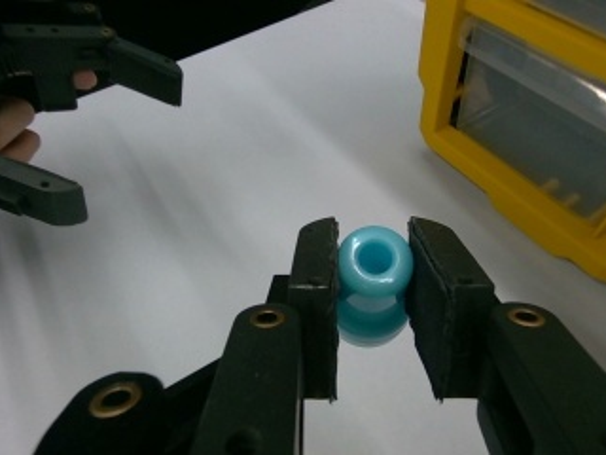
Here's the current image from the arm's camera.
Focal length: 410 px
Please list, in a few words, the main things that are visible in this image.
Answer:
Black grippers, glossy blue object, yellow-framed container, fingers, pale surface
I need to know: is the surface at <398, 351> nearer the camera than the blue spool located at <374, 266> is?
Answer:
No.
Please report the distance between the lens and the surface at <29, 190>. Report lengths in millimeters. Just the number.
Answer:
163
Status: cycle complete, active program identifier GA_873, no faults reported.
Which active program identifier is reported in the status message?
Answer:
The active program identifier is GA_873.
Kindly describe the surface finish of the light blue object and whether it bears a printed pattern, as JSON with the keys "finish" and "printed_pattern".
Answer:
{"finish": "glossy", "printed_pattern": false}
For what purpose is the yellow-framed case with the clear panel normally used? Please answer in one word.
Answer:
Storage
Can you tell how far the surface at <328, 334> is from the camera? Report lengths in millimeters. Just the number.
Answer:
77
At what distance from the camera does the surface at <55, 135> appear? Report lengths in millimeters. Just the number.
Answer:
364
